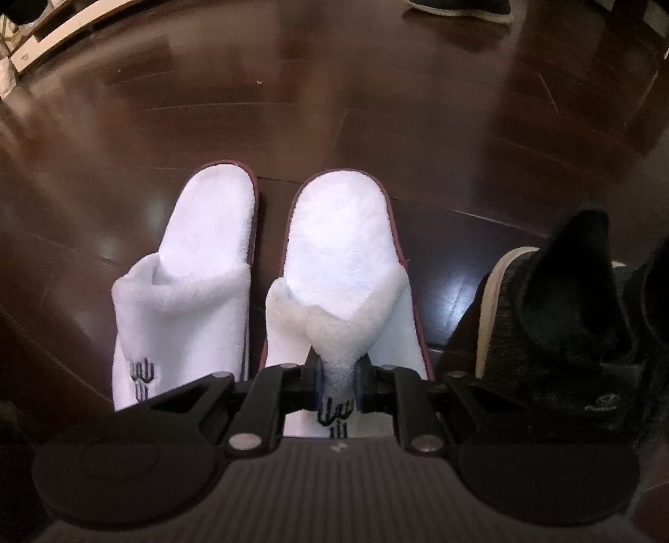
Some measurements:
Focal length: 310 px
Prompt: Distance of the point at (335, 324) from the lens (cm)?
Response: 12.6 cm.

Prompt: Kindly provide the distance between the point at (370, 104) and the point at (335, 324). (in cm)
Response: 27.9 cm.

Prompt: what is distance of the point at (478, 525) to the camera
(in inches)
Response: 1.3 in.

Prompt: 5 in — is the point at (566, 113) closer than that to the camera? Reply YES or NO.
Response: NO.

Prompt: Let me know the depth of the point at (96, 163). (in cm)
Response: 34.6 cm.

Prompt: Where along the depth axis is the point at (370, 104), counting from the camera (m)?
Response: 0.304 m.

